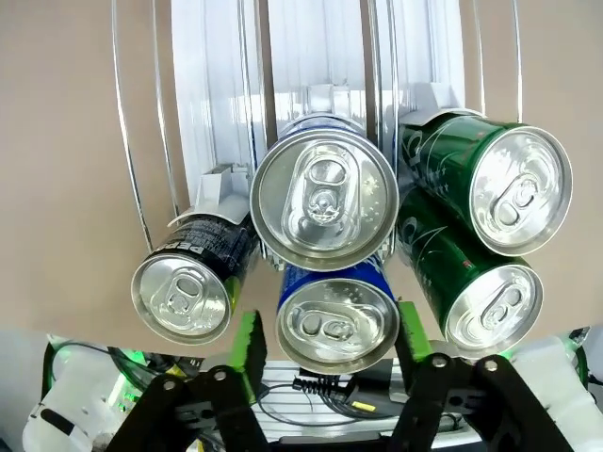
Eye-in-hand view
farther from lens, the spot at (176, 72) or the blue can at pixel (337, 322) ... the spot at (176, 72)
lens-to-spot at (106, 195) distance ... 0.27 m
the spot at (154, 268) z distance from camera ... 0.15 m
the spot at (529, 299) distance from lens ... 0.13 m
distant one of the spot at (408, 56), the spot at (338, 158) ... the spot at (408, 56)
